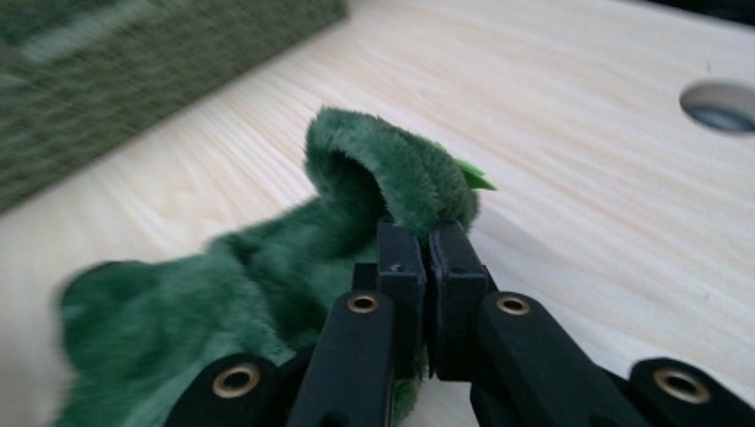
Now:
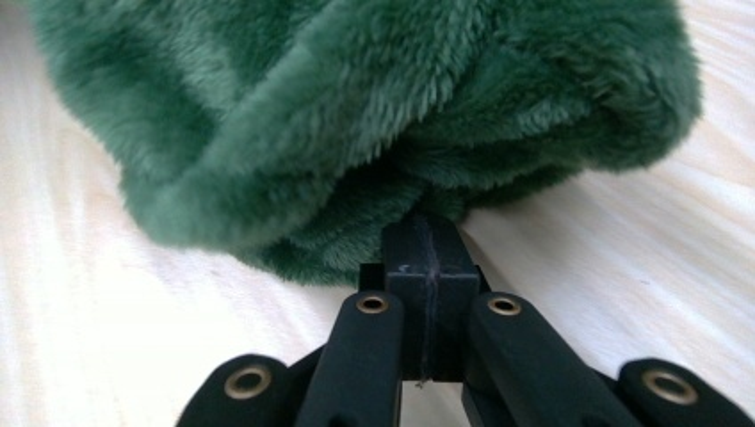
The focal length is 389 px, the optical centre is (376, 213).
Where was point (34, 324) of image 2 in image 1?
out of view
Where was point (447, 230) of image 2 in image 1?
on the gripper
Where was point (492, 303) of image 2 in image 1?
on the gripper
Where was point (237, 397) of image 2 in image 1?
on the gripper
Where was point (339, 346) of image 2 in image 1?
on the gripper
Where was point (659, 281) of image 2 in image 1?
out of view
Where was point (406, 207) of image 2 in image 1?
moved
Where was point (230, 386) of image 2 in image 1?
on the gripper
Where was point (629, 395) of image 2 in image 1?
on the gripper
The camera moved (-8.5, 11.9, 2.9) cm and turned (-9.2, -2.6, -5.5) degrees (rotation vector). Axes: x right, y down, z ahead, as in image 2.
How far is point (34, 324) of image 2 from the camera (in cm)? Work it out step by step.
In image 1: out of view, so can't triangulate
Depth ≈ 12.5 cm
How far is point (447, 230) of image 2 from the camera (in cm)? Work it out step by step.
In image 1: it moves with the camera, so can't triangulate
Depth ≈ 8.6 cm
